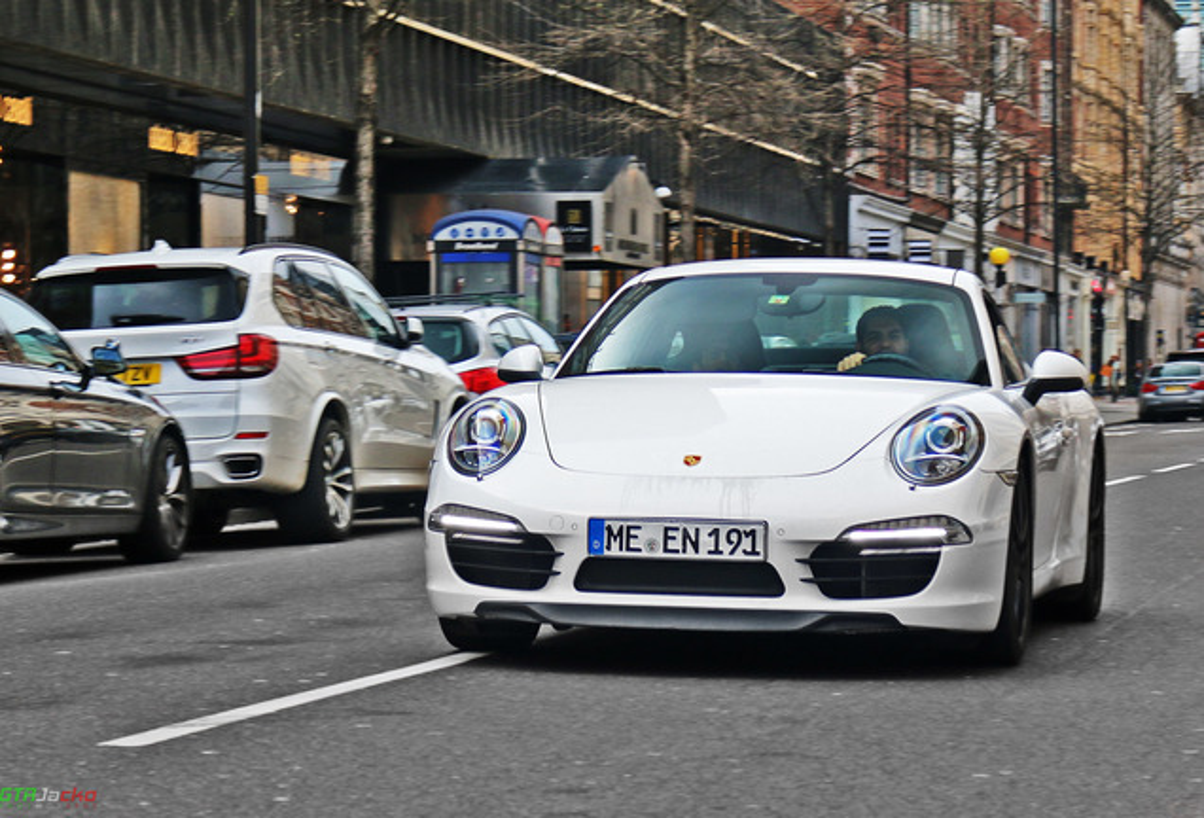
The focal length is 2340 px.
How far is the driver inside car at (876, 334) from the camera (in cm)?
824.2
